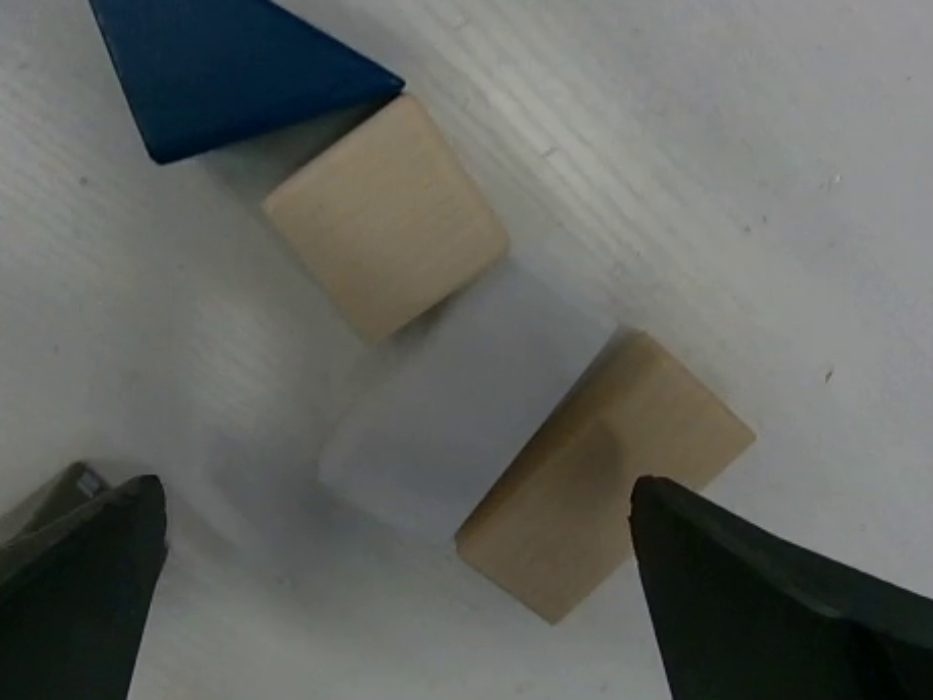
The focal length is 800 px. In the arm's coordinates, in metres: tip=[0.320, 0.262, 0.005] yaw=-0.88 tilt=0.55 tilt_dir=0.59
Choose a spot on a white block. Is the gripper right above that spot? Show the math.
White block: at (457, 402)
Going straight down, the gripper lands at: (403, 471)
Gap right in the image ~ 0.010 m
Gap up in the image ~ 0.014 m
Image right, in the arm's axes = (cos(yaw), sin(yaw)) = (cos(-0.88), sin(-0.88)) = (0.637, -0.771)
Image up, in the arm's axes = (-sin(yaw), cos(yaw)) = (0.771, 0.637)
Move = gap right * image right + gap up * image up = 0.010 * (0.637, -0.771) + 0.014 * (0.771, 0.637) = (0.017, 0.001) m
New position = tip + move = (0.320, 0.262) + (0.017, 0.001) = (0.337, 0.263) m
Length of the move = sqrt(0.017**2 + 0.001**2) = 0.017 m
Lined up (within 0.02 m)? 0.017 < 0.02, so yes
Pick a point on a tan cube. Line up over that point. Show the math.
Tan cube: at (386, 218)
Going straight down, the gripper lands at: (403, 471)
Gap right in the image ~ -0.003 m
Gap up in the image ~ 0.049 m
Image right, in the arm's axes = (cos(yaw), sin(yaw)) = (cos(-0.88), sin(-0.88)) = (0.637, -0.771)
Image up, in the arm's axes = (-sin(yaw), cos(yaw)) = (0.771, 0.637)
Move = gap right * image right + gap up * image up = -0.003 * (0.637, -0.771) + 0.049 * (0.771, 0.637) = (0.036, 0.034) m
New position = tip + move = (0.320, 0.262) + (0.036, 0.034) = (0.356, 0.296) m
Length of the move = sqrt(0.036**2 + 0.034**2) = 0.050 m
Lined up before the move (within 0.02 m)? 0.050 >= 0.02, so no
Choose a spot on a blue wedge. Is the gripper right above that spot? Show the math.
Blue wedge: at (203, 47)
Going straight down, the gripper lands at: (403, 471)
Gap right in the image ~ -0.029 m
Gap up in the image ~ 0.073 m
Image right, in the arm's axes = (cos(yaw), sin(yaw)) = (cos(-0.88), sin(-0.88)) = (0.637, -0.771)
Image up, in the arm's axes = (-sin(yaw), cos(yaw)) = (0.771, 0.637)
Move = gap right * image right + gap up * image up = -0.029 * (0.637, -0.771) + 0.073 * (0.771, 0.637) = (0.038, 0.069) m
New position = tip + move = (0.320, 0.262) + (0.038, 0.069) = (0.358, 0.331) m
Length of the move = sqrt(0.038**2 + 0.069**2) = 0.079 m
Lined up (within 0.02 m)? 0.079 >= 0.02, so no
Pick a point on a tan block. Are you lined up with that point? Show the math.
Tan block: at (611, 471)
Going straight down, the gripper lands at: (403, 471)
Gap right in the image ~ 0.037 m
Gap up in the image ~ 0.003 m
Image right, in the arm's axes = (cos(yaw), sin(yaw)) = (cos(-0.88), sin(-0.88)) = (0.637, -0.771)
Image up, in the arm's axes = (-sin(yaw), cos(yaw)) = (0.771, 0.637)
Move = gap right * image right + gap up * image up = 0.037 * (0.637, -0.771) + 0.003 * (0.771, 0.637) = (0.026, -0.027) m
New position = tip + move = (0.320, 0.262) + (0.026, -0.027) = (0.346, 0.235) m
Length of the move = sqrt(0.026**2 + (-0.027)**2) = 0.037 m
Lined up (within 0.02 m)? 0.037 >= 0.02, so no
